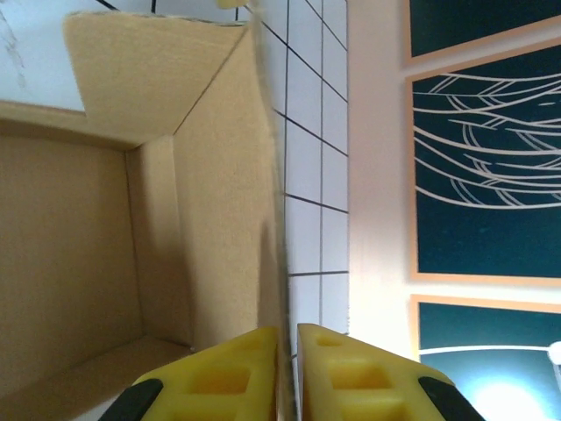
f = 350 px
**the box floor at 70,263 or pixel 313,303 nearer to camera**
The box floor at 70,263

**camera-to-pixel 520,255 minus camera-to-pixel 110,337? Round it.**
9 inches

**Can you tell how far pixel 444,133 is from the camera? Round it.**
21 inches

**what depth is pixel 430,93 at
Round it.**
21 inches

**What is the direct line distance between pixel 311,26 and the box floor at 70,263? Round it.**
19 inches

**What is the distance between the camera and pixel 311,26? Round it.**
20 inches

**Estimate how far from the lens pixel 334,96 is. Round it.**
23 inches

